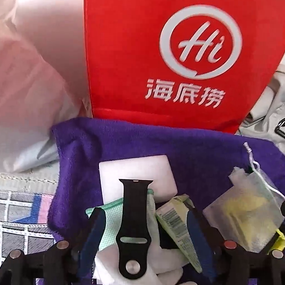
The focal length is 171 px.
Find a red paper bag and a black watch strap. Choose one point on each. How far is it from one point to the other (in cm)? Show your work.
Red paper bag: pixel (177, 58), depth ≈ 14.3 cm
Black watch strap: pixel (134, 230), depth ≈ 13.2 cm
Offset in the image plane ≈ 16.5 cm
Depth offset = 14.3 - 13.2 = 1.1 cm
Straight-line distance = √(offset in the image plane² + depth offset²) = √(16.5² + 1.1²) = 16.5 cm
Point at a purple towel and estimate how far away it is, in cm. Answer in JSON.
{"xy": [205, 153], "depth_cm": 24.3}
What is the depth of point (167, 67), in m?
0.15
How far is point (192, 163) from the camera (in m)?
0.24
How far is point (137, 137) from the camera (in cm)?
21.8
